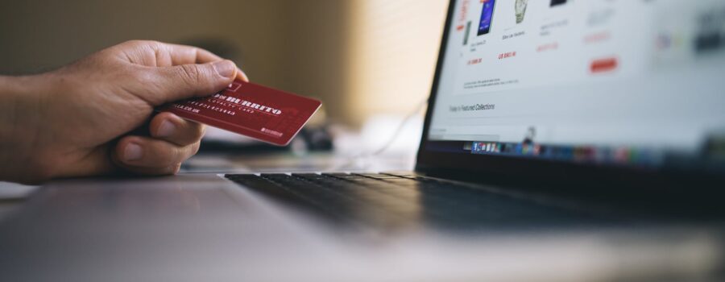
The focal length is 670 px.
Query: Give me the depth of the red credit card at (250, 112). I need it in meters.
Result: 0.319 m
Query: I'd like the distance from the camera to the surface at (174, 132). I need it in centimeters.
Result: 32.1 cm
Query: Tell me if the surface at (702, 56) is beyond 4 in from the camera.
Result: yes
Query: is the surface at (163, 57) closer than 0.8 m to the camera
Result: yes
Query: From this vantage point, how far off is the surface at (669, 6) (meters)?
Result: 0.228 m
